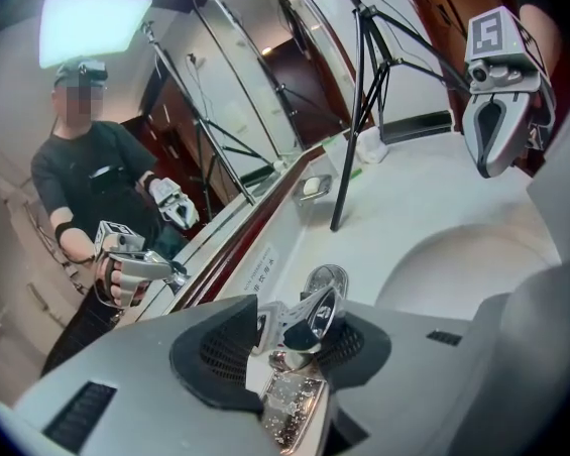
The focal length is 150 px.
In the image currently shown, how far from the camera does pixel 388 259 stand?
212 millimetres

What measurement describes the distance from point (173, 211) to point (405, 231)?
0.586 meters

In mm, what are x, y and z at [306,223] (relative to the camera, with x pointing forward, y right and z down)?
(375, 53, -11)

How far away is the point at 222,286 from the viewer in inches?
6.76

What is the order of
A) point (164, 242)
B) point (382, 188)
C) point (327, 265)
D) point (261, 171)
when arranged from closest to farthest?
point (327, 265)
point (382, 188)
point (164, 242)
point (261, 171)

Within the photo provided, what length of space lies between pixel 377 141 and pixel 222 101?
2.603 feet

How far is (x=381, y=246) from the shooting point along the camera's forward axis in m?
0.236

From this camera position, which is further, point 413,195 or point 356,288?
point 413,195

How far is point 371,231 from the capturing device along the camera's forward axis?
10.67 inches

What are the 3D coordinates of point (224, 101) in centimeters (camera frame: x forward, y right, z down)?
(62.3, -32.1, -68.0)

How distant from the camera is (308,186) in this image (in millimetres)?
322

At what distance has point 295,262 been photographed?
297mm

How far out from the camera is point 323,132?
63.5cm

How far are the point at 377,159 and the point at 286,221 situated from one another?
1.427 feet

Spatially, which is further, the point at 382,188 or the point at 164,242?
the point at 164,242

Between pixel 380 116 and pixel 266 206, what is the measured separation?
1.719 ft

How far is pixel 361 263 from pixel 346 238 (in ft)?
0.220

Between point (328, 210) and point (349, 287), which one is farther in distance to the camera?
point (328, 210)

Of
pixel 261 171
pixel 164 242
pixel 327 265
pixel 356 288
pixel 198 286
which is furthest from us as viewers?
pixel 261 171

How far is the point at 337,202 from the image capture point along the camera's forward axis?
0.969ft

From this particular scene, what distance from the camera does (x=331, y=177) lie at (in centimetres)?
33.9

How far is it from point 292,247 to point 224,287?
6.68 inches

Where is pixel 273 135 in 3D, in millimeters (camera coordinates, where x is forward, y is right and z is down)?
(684, -53, -465)
